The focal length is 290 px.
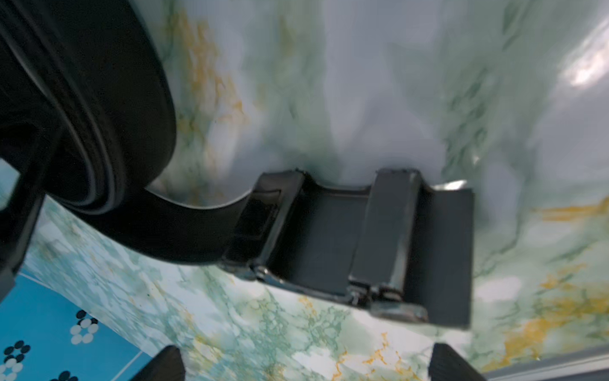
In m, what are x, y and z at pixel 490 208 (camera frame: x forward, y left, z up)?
(0.097, -0.062, -0.006)

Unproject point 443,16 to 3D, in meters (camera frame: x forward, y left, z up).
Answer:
(0.075, -0.035, 0.041)

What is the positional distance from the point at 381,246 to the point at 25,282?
77.8 centimetres

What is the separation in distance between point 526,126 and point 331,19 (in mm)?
61

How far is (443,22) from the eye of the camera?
0.248 feet

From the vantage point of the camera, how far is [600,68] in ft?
0.223

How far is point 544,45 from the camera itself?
70 mm

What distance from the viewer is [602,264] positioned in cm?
9.2

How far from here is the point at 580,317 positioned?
0.105m

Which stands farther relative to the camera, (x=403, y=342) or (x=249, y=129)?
(x=403, y=342)

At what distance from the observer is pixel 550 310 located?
10.9 cm

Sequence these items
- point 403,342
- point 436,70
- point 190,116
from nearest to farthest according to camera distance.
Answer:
point 436,70 → point 190,116 → point 403,342

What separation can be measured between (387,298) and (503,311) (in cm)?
7.2

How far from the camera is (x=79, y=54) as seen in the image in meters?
0.092

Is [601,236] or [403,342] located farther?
[403,342]

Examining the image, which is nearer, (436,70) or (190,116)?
(436,70)

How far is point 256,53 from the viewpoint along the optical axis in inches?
3.98

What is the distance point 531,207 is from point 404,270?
0.048 meters

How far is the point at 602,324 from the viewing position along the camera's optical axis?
0.103 metres

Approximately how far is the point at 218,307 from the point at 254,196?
165 millimetres

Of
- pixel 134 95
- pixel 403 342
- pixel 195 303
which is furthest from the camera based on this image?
pixel 195 303

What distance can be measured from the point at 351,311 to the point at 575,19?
0.143 m

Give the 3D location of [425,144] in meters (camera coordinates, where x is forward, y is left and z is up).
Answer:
(0.094, -0.039, 0.014)
